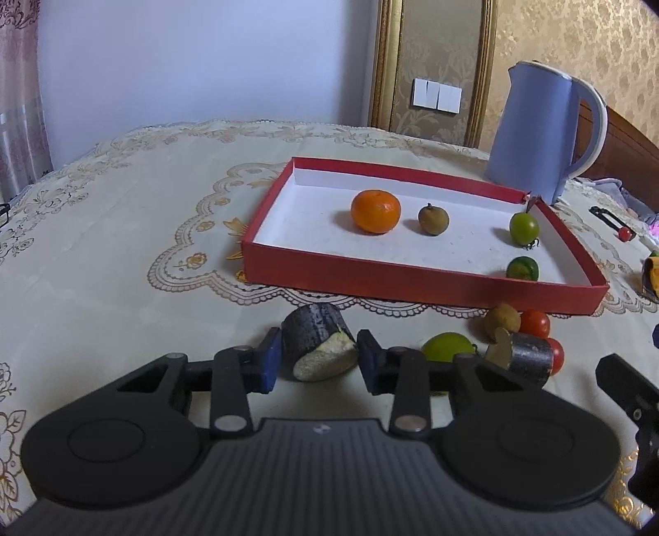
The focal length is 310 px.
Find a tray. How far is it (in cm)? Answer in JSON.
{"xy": [303, 240], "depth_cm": 26.1}
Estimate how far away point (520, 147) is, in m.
0.393
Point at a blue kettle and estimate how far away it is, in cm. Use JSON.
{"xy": [531, 153], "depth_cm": 38.1}
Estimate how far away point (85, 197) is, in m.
0.322
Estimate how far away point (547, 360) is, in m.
0.131
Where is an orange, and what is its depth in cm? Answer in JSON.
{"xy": [374, 209], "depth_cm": 25.9}
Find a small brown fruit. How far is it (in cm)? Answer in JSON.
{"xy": [433, 218], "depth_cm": 26.8}
